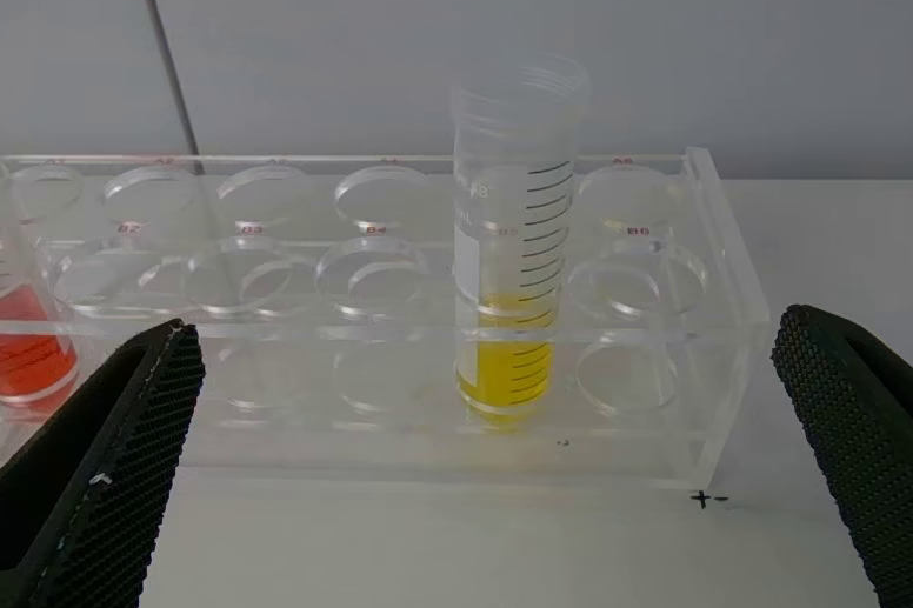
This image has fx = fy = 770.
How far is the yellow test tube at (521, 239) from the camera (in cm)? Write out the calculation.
Real size ≈ 2.6 cm
Edge pixels: (456, 233), (566, 244)
Size in the image = √((566 - 456)² + (244 - 233)²) = 111 px
Depth = focal length · real size / size in the image = 770 · 2.6 / 111 = 18.0 cm
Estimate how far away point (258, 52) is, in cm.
33.6
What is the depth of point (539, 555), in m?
0.223
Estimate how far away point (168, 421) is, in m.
0.112
